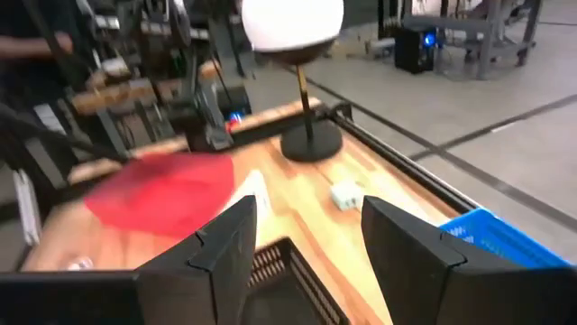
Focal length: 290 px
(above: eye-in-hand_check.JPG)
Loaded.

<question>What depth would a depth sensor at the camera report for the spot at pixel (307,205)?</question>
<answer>The depth is 2 feet.</answer>
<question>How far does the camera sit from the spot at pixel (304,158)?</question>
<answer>2 feet from the camera.</answer>
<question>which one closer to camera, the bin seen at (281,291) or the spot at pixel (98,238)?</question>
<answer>The bin seen at (281,291), I think.</answer>
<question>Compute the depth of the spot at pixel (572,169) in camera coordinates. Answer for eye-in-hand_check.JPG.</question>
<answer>Roughly 6 feet.</answer>
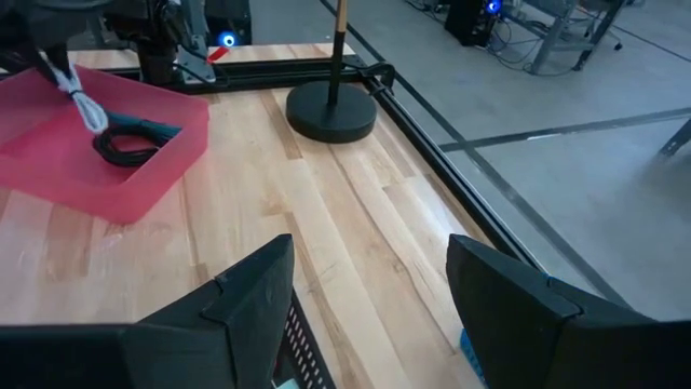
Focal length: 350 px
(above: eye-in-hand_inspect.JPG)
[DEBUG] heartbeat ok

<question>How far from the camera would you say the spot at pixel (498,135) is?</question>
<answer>The camera is 8 feet from the spot at pixel (498,135).</answer>
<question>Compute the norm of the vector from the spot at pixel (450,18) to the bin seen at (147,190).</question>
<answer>The distance is about 13 feet.</answer>
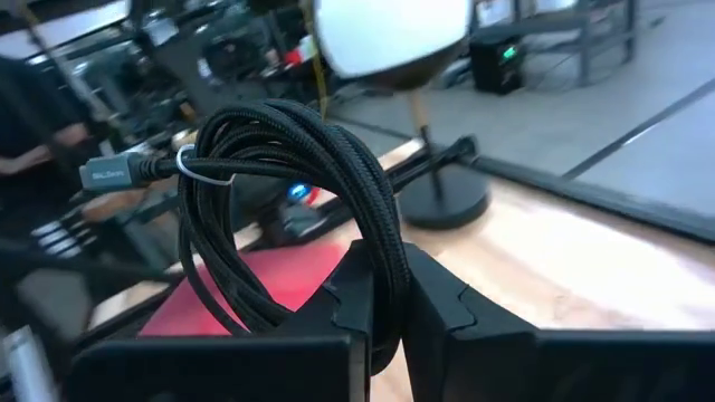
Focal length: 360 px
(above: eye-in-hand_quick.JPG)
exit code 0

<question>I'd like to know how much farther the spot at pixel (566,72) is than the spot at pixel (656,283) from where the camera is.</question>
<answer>That's about 10 feet.</answer>
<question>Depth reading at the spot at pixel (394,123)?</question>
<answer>It's about 13 feet away.</answer>
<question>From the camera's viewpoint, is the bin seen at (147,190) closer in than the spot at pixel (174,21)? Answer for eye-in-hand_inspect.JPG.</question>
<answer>Yes</answer>
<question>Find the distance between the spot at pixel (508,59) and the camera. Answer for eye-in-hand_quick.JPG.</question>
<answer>12 feet.</answer>
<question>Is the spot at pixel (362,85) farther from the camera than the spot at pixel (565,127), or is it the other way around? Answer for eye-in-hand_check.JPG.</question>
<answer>I'd go with the spot at pixel (362,85).</answer>
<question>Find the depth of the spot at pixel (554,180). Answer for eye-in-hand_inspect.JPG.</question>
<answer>Approximately 7 feet.</answer>
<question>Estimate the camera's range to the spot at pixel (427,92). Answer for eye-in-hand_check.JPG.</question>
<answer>Looks like 10 feet.</answer>
